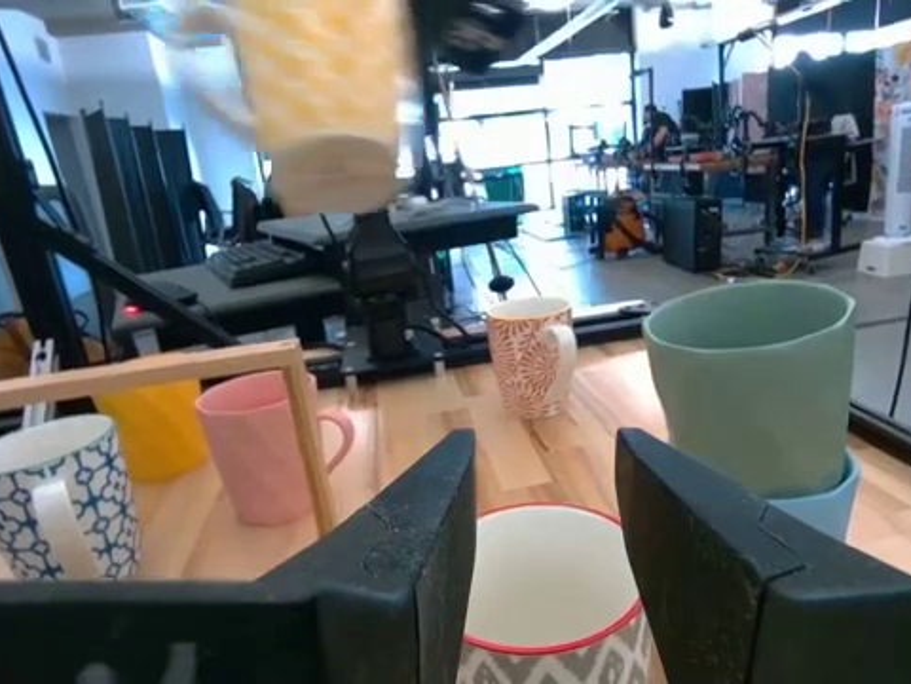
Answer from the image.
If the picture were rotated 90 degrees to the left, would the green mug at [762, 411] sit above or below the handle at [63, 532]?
above

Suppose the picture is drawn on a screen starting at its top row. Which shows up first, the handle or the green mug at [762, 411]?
the green mug

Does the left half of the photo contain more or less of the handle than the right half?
more

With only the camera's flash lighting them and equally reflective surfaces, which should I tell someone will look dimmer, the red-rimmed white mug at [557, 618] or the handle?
the handle

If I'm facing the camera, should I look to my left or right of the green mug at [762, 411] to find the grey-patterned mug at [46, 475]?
right

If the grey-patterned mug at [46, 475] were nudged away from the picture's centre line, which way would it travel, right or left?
left

